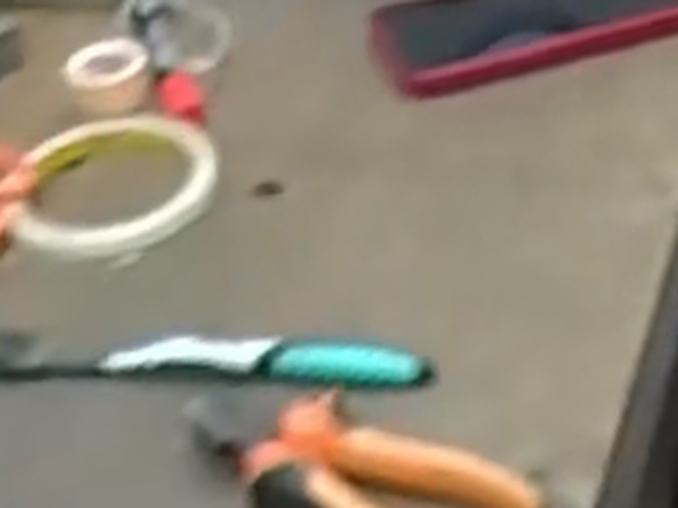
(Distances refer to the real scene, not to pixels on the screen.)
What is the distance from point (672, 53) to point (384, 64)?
5.66 inches

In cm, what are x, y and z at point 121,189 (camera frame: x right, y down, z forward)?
(-9.8, -2.9, 78.6)

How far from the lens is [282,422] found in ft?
2.066

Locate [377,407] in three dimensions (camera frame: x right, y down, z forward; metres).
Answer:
(0.015, 0.059, 0.655)

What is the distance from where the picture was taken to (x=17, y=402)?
678mm

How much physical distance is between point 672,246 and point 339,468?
0.196 m

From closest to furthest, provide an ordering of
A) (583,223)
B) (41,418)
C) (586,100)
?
(41,418) → (583,223) → (586,100)

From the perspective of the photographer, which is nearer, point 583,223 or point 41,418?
point 41,418

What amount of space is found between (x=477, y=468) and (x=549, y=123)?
25.5 cm

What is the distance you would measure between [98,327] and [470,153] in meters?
0.196

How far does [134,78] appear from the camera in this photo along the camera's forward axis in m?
0.836

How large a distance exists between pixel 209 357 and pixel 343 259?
86 millimetres

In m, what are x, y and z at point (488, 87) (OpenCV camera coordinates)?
(0.074, -0.082, 0.836)

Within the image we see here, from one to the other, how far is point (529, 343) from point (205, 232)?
16.5 centimetres

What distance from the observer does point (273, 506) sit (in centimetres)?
60.6

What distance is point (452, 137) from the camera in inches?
31.80

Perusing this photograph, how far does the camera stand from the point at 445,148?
80.1cm

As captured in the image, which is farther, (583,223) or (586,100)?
(586,100)

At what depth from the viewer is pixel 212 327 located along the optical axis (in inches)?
27.66

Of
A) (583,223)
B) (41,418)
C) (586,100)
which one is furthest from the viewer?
(586,100)

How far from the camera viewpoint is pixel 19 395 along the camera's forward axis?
2.239 feet

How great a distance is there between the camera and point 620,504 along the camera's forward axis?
672 mm
